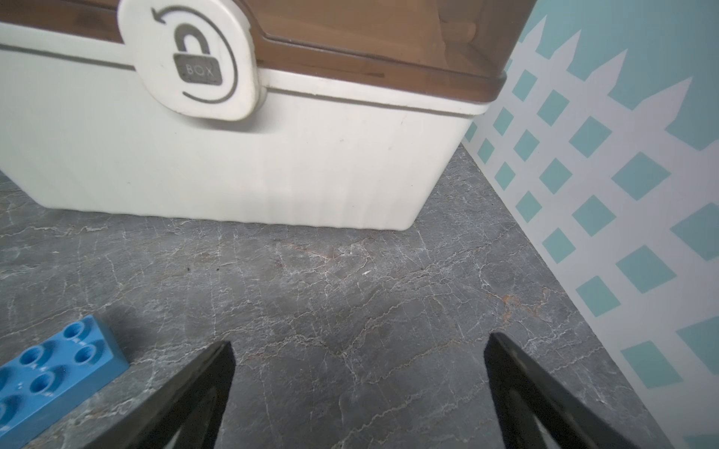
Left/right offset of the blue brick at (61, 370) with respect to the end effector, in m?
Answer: It's 0.150 m to the left.
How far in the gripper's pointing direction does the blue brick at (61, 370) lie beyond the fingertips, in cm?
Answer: Around 1.8 cm to go.
